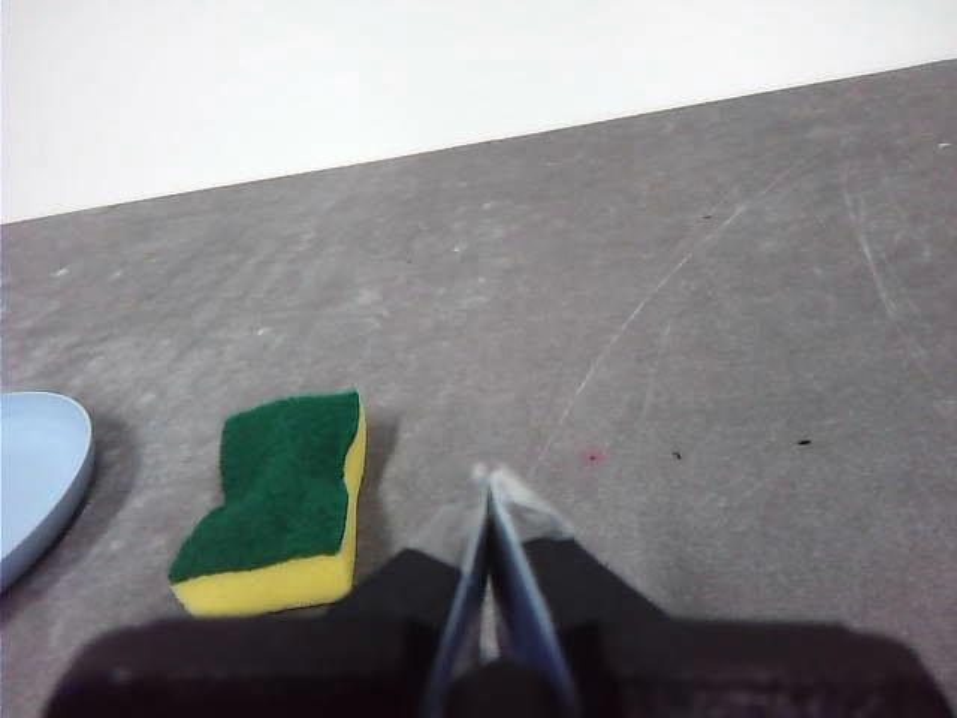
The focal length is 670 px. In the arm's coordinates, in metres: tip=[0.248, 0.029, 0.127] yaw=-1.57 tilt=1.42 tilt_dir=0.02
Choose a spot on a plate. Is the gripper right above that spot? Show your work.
Plate: at (38, 471)
Where the gripper would land: below the image
Gap right in the image ≈ -0.268 m
Gap up in the image ≈ 0.188 m
Image right, in the arm's axes = (cos(yaw), sin(yaw)) = (cos(-1.57), sin(-1.57)) = (0.001, -1.000)
Image up, in the arm's axes = (-sin(yaw), cos(yaw)) = (1.000, 0.001)
Move = gap right * image right + gap up * image up = -0.268 * (0.001, -1.000) + 0.188 * (1.000, 0.001) = (0.188, 0.268) m
Goal = tip + move = (0.248, 0.029) + (0.188, 0.268) = (0.436, 0.297) m
Distance to move = sqrt(0.188^2 + 0.268^2) = 0.327 m
Lined up (within 0.02 m)? 0.327 >= 0.02, so no
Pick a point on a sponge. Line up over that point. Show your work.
Sponge: at (280, 498)
Where the gripper would land: below the image
Gap right in the image ≈ -0.097 m
Gap up in the image ≈ 0.104 m
Image right, in the arm's axes = (cos(yaw), sin(yaw)) = (cos(-1.57), sin(-1.57)) = (0.001, -1.000)
Image up, in the arm's axes = (-sin(yaw), cos(yaw)) = (1.000, 0.001)
Move = gap right * image right + gap up * image up = -0.097 * (0.001, -1.000) + 0.104 * (1.000, 0.001) = (0.104, 0.097) m
Goal = tip + move = (0.248, 0.029) + (0.104, 0.097) = (0.352, 0.126) m
Distance to move = sqrt(0.104^2 + 0.097^2) = 0.142 m
Already lined up (within 0.02 m)? 0.142 >= 0.02, so no
